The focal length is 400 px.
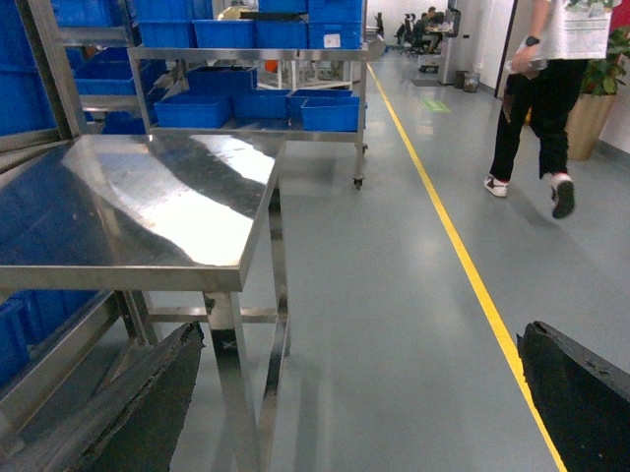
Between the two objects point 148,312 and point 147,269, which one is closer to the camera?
point 147,269

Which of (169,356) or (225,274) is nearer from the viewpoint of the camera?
(169,356)

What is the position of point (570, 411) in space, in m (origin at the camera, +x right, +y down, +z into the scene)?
(0.052, 0.035, 0.082)

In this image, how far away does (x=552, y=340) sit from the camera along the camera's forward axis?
0.090 m

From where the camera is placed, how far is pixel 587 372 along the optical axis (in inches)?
3.14

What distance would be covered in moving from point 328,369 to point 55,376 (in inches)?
31.72

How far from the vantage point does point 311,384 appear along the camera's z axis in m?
1.317

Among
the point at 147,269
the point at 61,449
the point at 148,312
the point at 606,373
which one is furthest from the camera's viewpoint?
the point at 148,312

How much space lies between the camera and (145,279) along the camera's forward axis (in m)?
0.510

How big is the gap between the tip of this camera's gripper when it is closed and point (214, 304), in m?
0.456

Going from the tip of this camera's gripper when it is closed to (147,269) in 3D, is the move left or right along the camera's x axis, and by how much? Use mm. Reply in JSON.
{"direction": "left", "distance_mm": 232}

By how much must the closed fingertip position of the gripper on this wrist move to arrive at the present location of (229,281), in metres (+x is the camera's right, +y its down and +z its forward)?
(-0.128, 0.027, 0.409)

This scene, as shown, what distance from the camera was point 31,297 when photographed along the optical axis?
1.026m

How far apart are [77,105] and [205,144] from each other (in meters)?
0.362

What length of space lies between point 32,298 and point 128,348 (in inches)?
15.49

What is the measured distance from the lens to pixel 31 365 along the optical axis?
1005 millimetres

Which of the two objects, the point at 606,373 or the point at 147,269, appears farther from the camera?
the point at 147,269

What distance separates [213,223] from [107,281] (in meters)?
0.169

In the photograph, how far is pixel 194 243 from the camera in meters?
0.560

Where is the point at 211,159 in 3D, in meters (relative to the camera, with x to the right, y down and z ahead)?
(-0.246, -0.186, 0.878)

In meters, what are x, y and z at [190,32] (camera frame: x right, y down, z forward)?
(-0.813, -1.305, 2.437)

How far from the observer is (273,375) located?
1.096 metres

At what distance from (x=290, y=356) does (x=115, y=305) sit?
0.621m

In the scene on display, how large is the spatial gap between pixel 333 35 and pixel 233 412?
2.412 metres

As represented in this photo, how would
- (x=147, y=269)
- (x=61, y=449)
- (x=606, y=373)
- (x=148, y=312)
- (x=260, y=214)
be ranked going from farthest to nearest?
(x=148, y=312)
(x=260, y=214)
(x=147, y=269)
(x=606, y=373)
(x=61, y=449)

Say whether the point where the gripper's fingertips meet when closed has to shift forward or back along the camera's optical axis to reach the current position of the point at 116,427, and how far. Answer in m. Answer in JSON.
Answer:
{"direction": "back", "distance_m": 0.036}

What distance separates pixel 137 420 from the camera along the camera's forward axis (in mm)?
70
